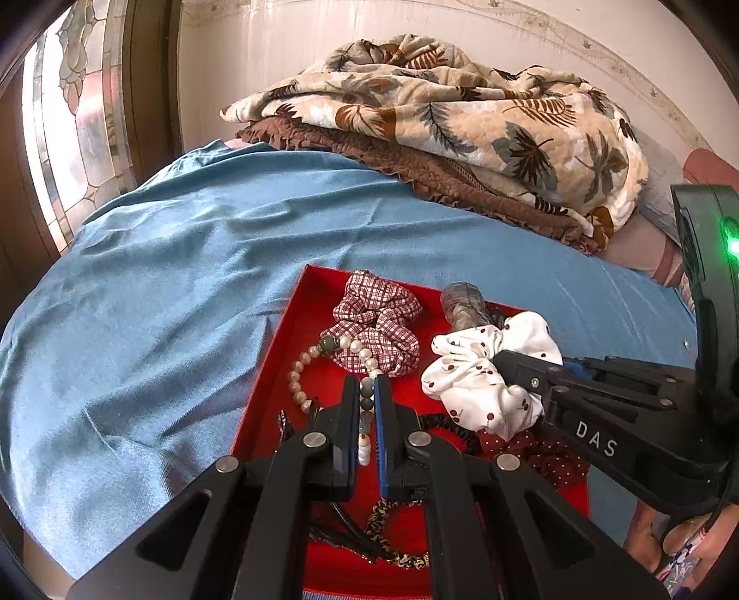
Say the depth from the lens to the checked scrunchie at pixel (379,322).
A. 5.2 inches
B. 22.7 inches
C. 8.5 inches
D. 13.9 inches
C

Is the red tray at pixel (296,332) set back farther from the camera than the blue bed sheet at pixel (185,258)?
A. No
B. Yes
A

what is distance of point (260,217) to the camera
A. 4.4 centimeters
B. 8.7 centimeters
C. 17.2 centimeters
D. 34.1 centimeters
D

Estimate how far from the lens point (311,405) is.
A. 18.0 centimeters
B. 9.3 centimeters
A

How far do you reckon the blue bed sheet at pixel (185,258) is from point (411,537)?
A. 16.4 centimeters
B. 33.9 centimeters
B

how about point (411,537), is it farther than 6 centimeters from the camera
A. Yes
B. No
A

